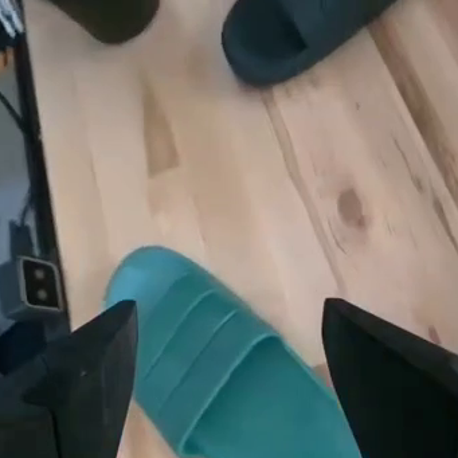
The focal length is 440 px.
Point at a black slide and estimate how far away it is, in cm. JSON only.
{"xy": [284, 34], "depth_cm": 35.4}
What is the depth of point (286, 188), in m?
0.348
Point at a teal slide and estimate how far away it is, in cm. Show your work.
Position in the image: (245, 414)
Edge pixels: (168, 442), (281, 338)
Apparent size = √((281 − 168)² + (442 − 338)²) = 154 px
Actual size ≈ 9.6 cm
Depth = focal length × actual size ÷ apparent size = 440 × 9.6 ÷ 154 = 27.4 cm
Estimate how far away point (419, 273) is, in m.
0.300
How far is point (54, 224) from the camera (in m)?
0.418
